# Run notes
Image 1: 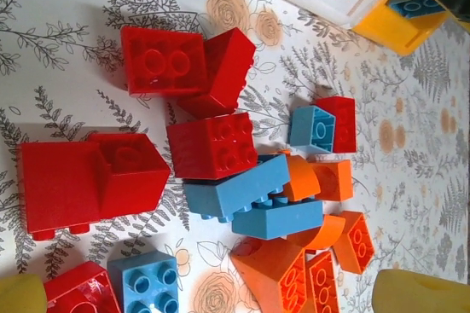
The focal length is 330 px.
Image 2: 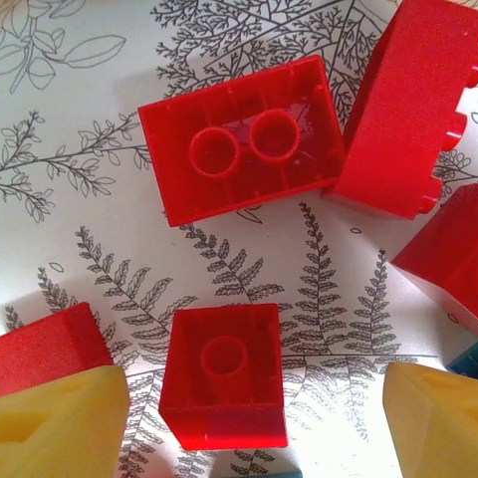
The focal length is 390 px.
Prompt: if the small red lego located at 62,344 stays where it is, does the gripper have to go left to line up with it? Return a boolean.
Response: True

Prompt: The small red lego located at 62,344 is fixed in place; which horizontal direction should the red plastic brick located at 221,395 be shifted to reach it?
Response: Left.

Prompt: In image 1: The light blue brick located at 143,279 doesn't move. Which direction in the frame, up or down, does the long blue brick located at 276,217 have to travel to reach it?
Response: Down.

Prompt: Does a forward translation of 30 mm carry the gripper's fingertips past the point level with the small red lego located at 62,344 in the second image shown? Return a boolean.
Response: True

